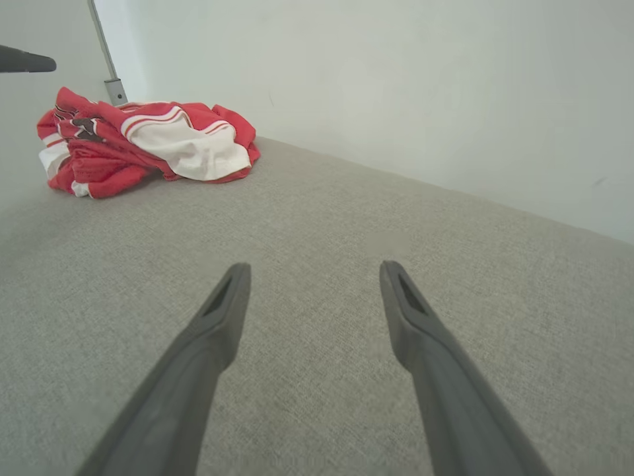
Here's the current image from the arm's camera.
* **estimated 3D distance, the spot at pixel (246,234) to the spot at pixel (242,204):** 56 mm
* **depth to the spot at pixel (181,312):** 207 mm
* **the spot at pixel (264,305) to the spot at pixel (181,312) straight line:** 54 mm
* **the spot at pixel (284,430) → the spot at pixel (195,250) length:** 161 mm
* **the spot at pixel (284,430)-the spot at pixel (178,219) closer to camera:** the spot at pixel (284,430)
* **the spot at pixel (242,204) depth (from camera):** 318 mm
* **the spot at pixel (264,305)/the spot at pixel (195,250) farther from lens:** the spot at pixel (195,250)
* **depth to the spot at pixel (246,234):** 272 mm
